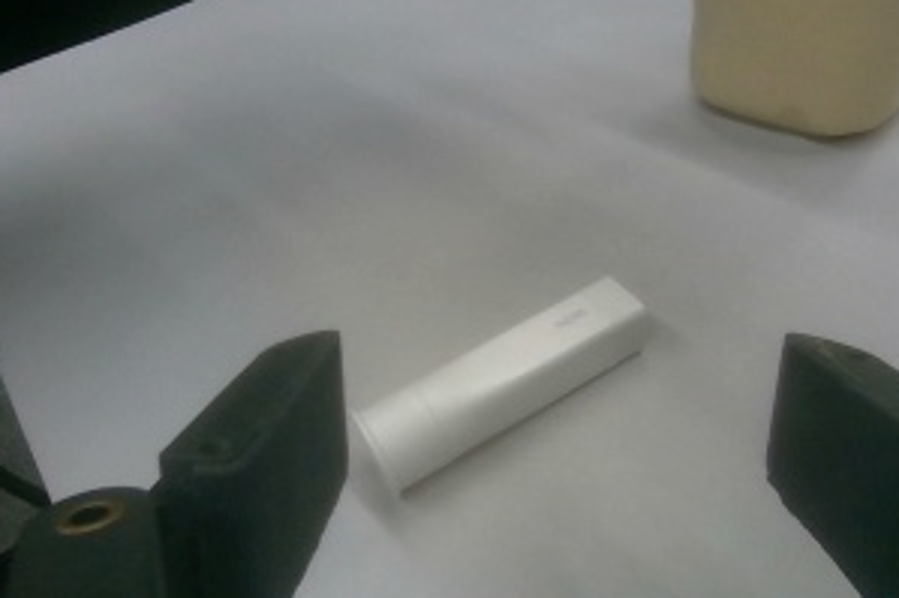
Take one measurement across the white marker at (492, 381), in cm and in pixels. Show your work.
Actual size: about 2.4 cm
Edges: (474, 350), (517, 422)
Size in pixels = sqrt((517 - 474)^2 + (422 - 350)^2) = 84 px
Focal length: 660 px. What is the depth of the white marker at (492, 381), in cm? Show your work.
Depth = focal length * actual size / size in pixels = 660 * 2.4 / 84 = 18.9 cm
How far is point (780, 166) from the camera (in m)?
0.258
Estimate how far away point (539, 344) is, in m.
0.186
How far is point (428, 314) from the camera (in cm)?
22.9
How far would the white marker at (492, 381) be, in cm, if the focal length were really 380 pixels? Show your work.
Depth = focal length * actual size / size in pixels = 380 * 2.4 / 84 = 10.9 cm
